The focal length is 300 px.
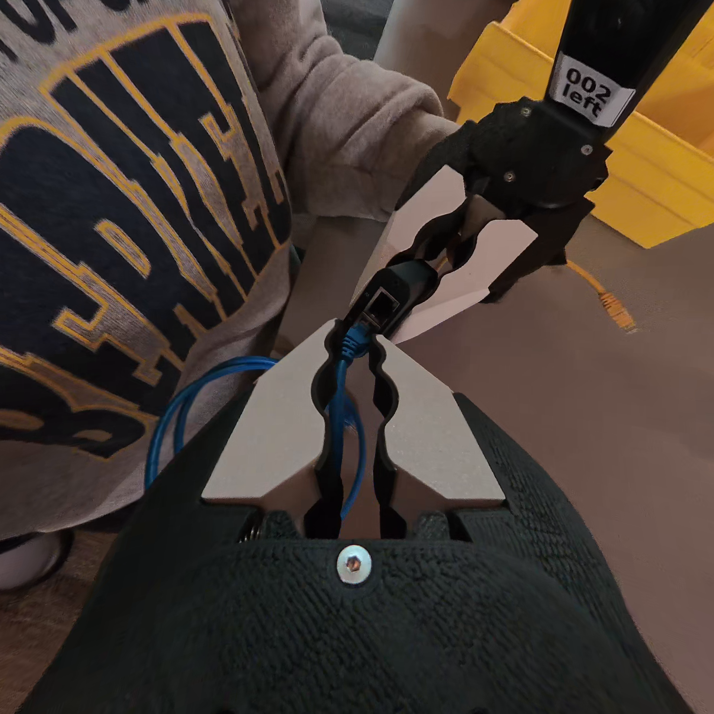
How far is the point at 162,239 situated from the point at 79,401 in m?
0.10

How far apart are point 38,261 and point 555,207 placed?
23.1 centimetres

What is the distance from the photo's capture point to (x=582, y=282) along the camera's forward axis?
0.33m

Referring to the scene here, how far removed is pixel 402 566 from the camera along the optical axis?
0.05 metres

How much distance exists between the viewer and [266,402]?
0.09m

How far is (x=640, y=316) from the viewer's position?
0.33 metres

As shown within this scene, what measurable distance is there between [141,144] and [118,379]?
0.389 feet

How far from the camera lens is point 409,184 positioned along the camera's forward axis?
0.558 feet

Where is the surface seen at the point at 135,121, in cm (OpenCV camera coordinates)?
(-9.5, -10.1, 12.8)

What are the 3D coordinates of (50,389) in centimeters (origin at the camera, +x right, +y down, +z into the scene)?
(-14.4, 1.5, 14.0)

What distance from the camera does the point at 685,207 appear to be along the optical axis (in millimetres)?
283

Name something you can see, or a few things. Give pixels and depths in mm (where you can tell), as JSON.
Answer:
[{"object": "loose orange plug", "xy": [614, 305], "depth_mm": 324}, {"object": "switch", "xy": [388, 300], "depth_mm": 140}, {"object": "blue cord", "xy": [182, 409]}, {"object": "yellow bin", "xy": [637, 174], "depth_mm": 284}]

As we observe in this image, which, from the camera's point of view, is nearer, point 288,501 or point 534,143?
point 288,501

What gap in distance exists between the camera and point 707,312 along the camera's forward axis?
1.103 feet

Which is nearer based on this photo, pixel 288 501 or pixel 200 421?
pixel 288 501

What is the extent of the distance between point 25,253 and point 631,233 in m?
0.50

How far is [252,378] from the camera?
283 mm

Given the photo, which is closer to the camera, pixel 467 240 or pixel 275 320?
pixel 467 240
